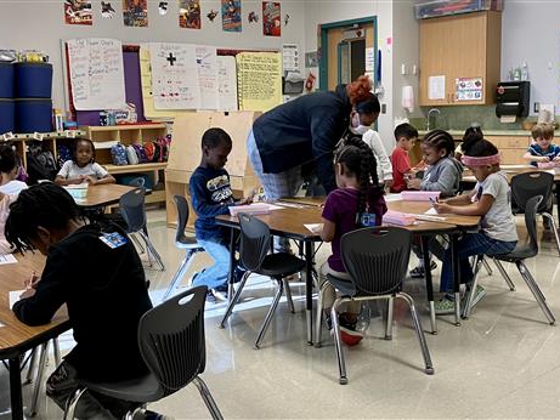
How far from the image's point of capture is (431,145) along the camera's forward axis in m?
4.84

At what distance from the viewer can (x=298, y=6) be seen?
10678mm

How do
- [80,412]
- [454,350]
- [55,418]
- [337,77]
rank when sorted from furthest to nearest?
[337,77] > [454,350] > [55,418] > [80,412]

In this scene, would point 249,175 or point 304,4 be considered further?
point 304,4

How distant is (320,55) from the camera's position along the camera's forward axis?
10.6 metres

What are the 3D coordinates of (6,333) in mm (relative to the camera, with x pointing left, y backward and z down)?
(826, -2046, 373)

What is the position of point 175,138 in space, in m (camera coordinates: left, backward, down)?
(1.17, -7.62, -0.79)

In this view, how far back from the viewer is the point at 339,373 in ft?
11.2

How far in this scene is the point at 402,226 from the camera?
369cm

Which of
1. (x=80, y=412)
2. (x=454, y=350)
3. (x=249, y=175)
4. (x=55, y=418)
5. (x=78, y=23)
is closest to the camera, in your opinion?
(x=80, y=412)

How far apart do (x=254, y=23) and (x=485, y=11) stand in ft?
10.6

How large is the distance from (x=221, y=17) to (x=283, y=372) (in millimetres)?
7213

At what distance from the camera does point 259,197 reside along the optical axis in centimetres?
522

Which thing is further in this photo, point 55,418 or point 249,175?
point 249,175

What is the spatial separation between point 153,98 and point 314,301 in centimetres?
527

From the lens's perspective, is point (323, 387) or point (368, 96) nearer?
point (323, 387)

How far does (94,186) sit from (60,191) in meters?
3.83

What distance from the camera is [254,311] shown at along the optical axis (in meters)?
4.52

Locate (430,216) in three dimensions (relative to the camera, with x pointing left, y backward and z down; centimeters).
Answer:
(-86, -394, 4)

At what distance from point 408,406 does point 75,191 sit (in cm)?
325

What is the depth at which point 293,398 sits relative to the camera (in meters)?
3.16

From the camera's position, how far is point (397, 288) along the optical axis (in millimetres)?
3383

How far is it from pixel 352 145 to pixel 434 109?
269 inches
